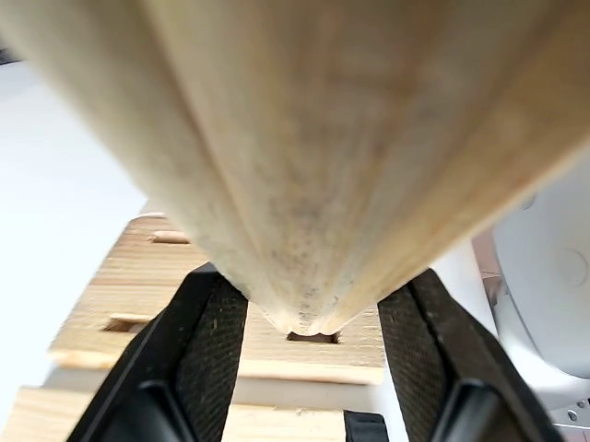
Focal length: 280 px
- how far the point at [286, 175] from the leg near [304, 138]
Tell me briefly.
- 6 millimetres
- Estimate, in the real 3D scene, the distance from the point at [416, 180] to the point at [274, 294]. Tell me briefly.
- About 45 millimetres.
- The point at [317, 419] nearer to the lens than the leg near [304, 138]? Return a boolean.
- false
